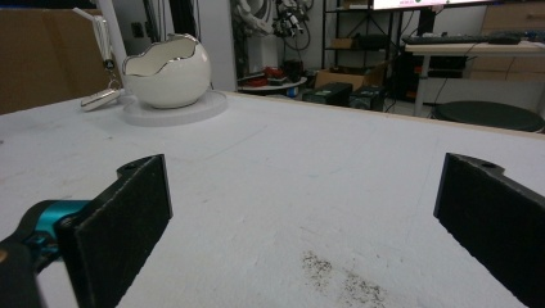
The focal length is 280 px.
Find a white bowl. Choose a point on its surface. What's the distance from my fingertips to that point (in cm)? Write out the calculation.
Where the fingertips would meet: pixel (294, 170), depth ~ 11.2 cm
White bowl: pixel (167, 73), depth ~ 38.8 cm
Forward = object depth - fingertip depth = 38.8 - 11.2 = 27.6 cm
Right of the fingertips ~ -15.4 cm
Down from the fingertips ~ -11.8 cm
Straight-line distance = sqrt(forward**2 + right**2 + down**2) = sqrt(27.6**2 + (-15.4)**2 + (-11.8)**2) = 33.7 cm
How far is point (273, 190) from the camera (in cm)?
24.0
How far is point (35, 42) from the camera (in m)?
1.335
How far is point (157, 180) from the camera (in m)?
0.088
